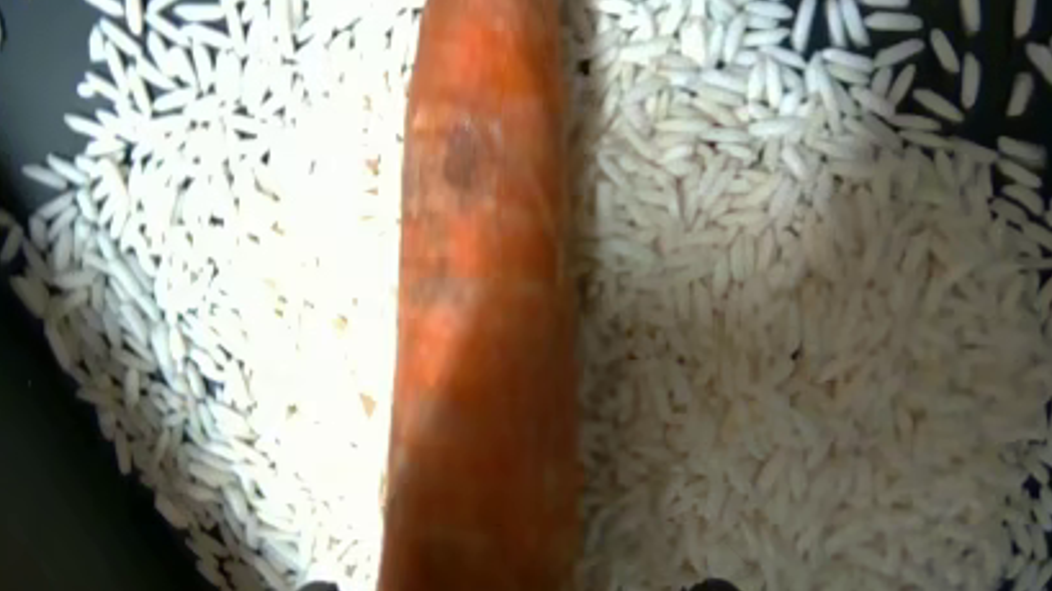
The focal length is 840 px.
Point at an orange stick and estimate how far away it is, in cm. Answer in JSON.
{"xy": [477, 589], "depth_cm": 9.8}
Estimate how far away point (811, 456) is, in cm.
11.9
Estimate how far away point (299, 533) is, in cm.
12.5
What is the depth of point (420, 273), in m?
0.097
